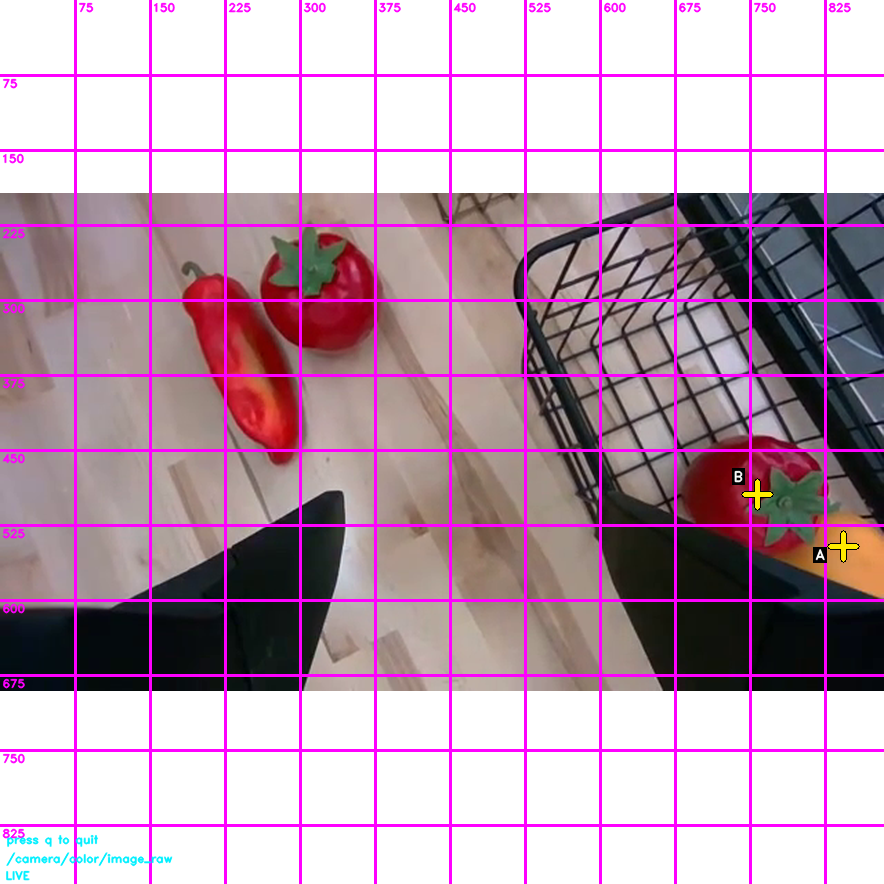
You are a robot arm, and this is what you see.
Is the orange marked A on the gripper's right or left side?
right

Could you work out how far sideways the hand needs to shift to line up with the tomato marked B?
right 0.159 meters

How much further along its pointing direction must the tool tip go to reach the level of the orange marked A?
0.108 meters

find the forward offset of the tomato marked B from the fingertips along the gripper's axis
0.116 meters

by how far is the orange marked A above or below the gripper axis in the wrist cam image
down 0.083 meters

